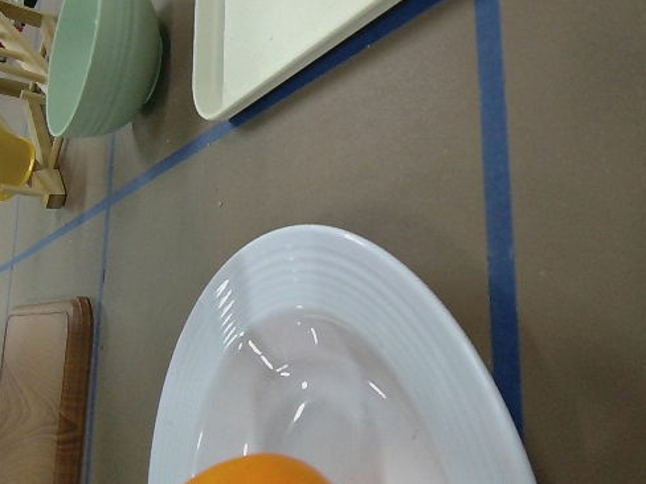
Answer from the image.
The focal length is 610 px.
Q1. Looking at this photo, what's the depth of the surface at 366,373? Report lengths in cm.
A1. 21.3 centimeters

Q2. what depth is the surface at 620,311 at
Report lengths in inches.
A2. 6.2 inches

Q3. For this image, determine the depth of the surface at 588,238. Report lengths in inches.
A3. 6.6 inches

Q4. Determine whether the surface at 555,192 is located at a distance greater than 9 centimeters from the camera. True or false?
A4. true

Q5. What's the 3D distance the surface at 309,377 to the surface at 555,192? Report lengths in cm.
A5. 11.8 centimeters

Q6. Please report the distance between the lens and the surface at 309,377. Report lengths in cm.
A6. 24.0 centimeters

